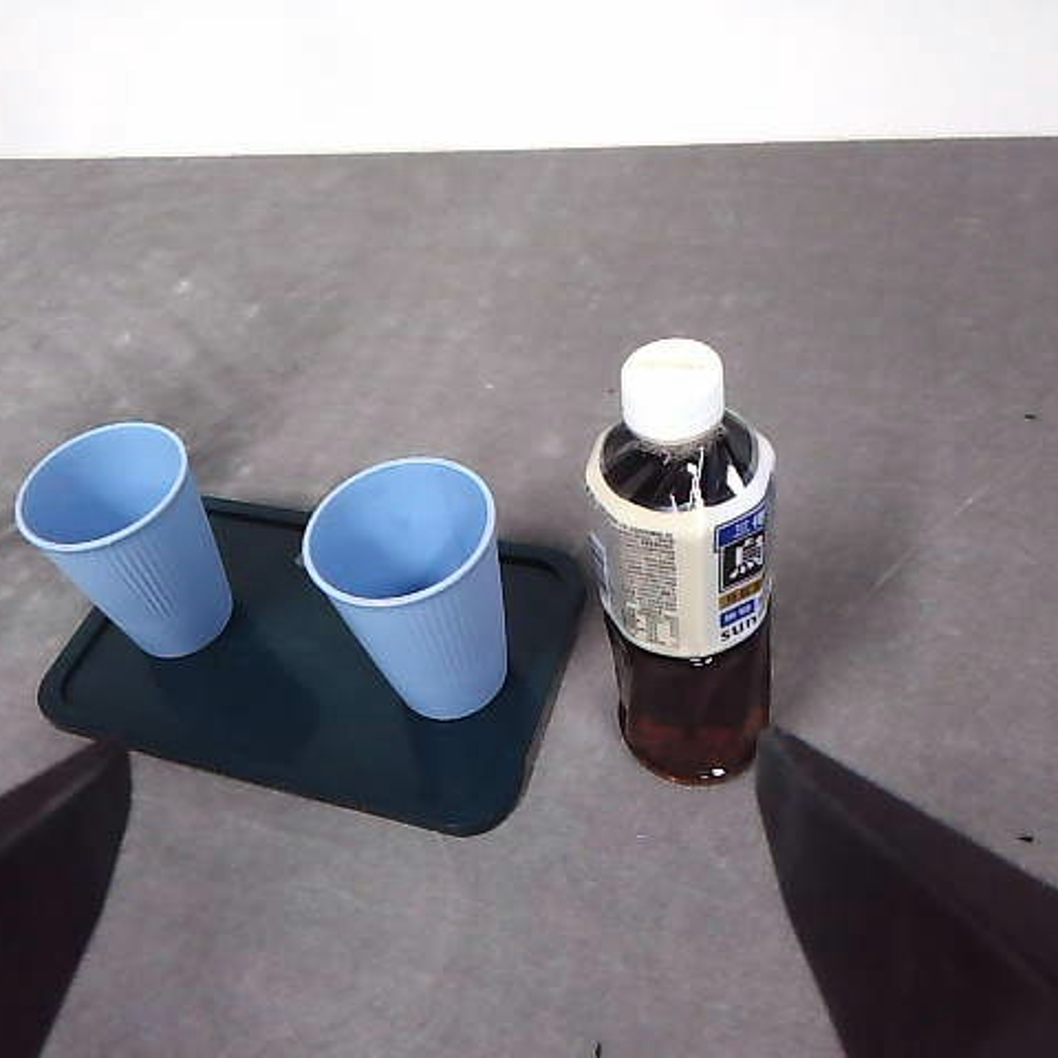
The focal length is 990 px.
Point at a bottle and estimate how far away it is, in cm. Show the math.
Position in the image: (682, 472)
Endpoints: (596, 562), (765, 562)
Apparent size = 765 − 596 = 169 px
Physical size ≈ 5.7 cm
Distance = focal length × physical size / apparent size = 990 × 5.7 / 169 = 33.4 cm
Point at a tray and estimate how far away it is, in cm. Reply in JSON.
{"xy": [281, 706], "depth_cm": 49.6}
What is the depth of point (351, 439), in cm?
62.3
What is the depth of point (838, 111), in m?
0.717
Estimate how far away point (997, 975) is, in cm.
7.7
